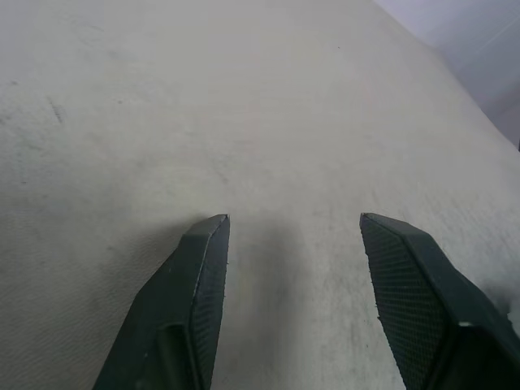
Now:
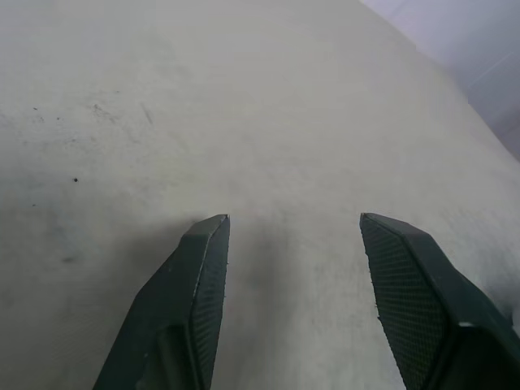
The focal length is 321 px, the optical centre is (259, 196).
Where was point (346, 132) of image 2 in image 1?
[322, 121]
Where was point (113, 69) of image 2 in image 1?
[12, 55]
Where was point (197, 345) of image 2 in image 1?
on the gripper
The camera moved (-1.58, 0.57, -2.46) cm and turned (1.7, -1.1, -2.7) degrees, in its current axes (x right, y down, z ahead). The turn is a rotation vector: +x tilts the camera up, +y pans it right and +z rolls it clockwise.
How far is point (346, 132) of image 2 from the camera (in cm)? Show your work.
In image 1: (322, 121)
Lens distortion: small
Corrected for the turn = (322, 121) rotated by (-1.7, 1.1, 2.7) degrees = (331, 134)
Disparity in x = 331 - 346 = -15 px
Pixels from centre = 331 - 259 = 72 px
Depth = (focal length * move right - pixels from centre * move ahead) / disparity = (321 * (-1.58) - 72 * (-2.46)) / (-15) = (-507.18 - (-177.12)) / (-15) = -330.06 / (-15) = 22.0 cm
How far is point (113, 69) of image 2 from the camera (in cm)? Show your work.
In image 1: (12, 55)
Lens distortion: small
Corrected for the turn = (12, 55) rotated by (-1.7, 1.1, 2.7) degrees = (31, 57)
Disparity in x = 31 - 113 = -82 px
Pixels from centre = 31 - 259 = -228 px
Depth = (focal length * move right - pixels from centre * move ahead) / disparity = (321 * (-1.58) - (-228) * (-2.46)) / (-82) = (-507.18 - 560.88) / (-82) = -1068.06 / (-82) = 13.0 cm
